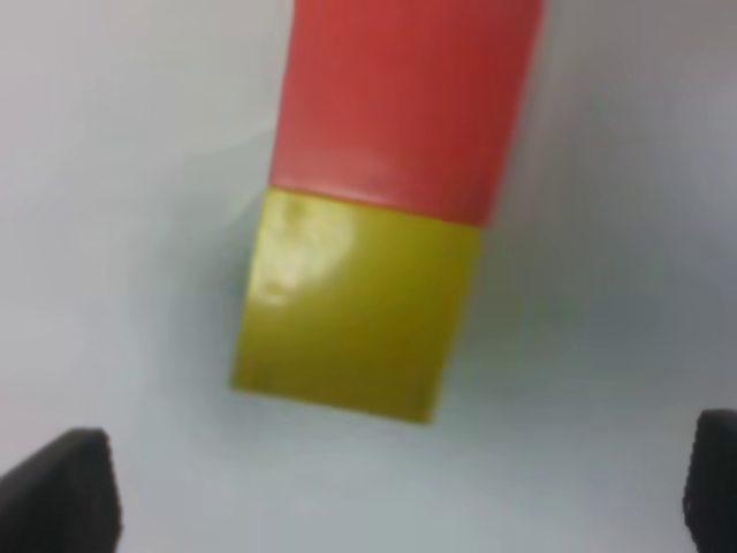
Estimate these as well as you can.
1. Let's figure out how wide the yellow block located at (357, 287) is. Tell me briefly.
roughly 3.9 cm
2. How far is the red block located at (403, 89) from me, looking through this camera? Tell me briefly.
It's about 12.3 cm away.
